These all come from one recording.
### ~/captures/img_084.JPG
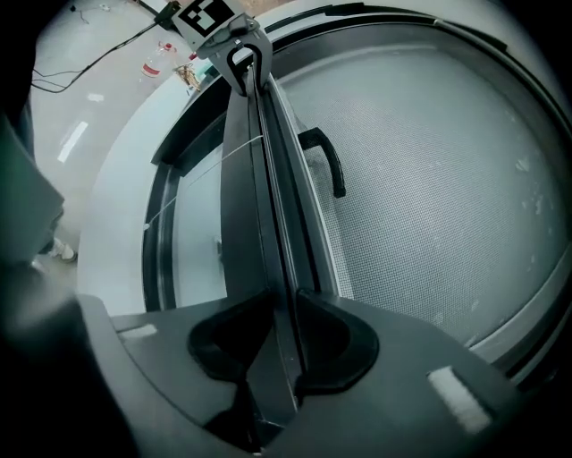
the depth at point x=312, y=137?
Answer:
About 16.4 centimeters
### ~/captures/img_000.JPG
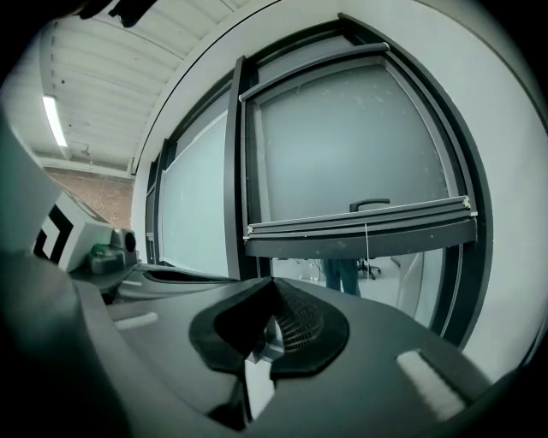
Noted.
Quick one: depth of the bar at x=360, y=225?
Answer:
About 37.6 centimeters
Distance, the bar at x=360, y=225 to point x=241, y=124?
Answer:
About 79.3 centimeters
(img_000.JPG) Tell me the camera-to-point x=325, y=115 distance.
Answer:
About 49.5 centimeters
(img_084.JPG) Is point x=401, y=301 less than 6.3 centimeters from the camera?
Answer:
Nope
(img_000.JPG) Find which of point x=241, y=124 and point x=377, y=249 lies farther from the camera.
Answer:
Point x=241, y=124
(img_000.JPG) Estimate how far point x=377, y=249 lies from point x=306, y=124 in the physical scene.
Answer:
About 61.4 centimeters
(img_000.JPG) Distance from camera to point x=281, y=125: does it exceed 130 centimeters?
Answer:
Nope
